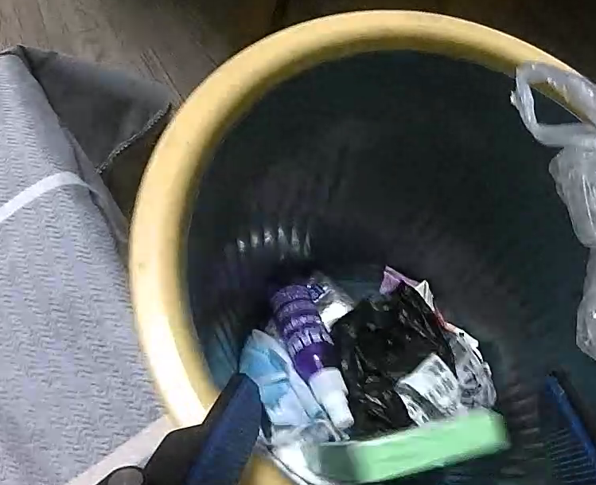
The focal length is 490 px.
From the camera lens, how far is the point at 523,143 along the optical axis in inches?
10.33

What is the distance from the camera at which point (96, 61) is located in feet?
1.82

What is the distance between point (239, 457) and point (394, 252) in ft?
1.07

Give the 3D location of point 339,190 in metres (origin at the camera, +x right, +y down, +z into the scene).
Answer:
(0.027, -0.034, 0.322)

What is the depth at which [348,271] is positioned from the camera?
0.42m

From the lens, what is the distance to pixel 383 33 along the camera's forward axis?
0.22 m

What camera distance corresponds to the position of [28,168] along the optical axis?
204 millimetres

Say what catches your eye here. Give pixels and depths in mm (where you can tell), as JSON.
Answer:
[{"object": "green-edged box", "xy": [422, 446]}, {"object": "purple bottle", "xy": [306, 334], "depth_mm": 342}, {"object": "bin", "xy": [167, 234], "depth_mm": 161}]

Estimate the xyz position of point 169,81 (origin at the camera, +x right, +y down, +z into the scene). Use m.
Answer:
(-0.158, -0.188, 0.550)

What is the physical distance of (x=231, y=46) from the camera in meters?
0.59

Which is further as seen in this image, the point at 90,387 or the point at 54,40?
the point at 54,40

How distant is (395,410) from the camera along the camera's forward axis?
30.3 centimetres

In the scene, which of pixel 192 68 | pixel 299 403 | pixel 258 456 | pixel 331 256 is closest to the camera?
pixel 258 456

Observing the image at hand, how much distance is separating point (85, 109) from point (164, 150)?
206mm

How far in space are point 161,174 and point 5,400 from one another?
4.19 inches

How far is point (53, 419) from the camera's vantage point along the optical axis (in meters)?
0.16

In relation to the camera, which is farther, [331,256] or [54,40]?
[54,40]

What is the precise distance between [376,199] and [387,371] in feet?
0.40
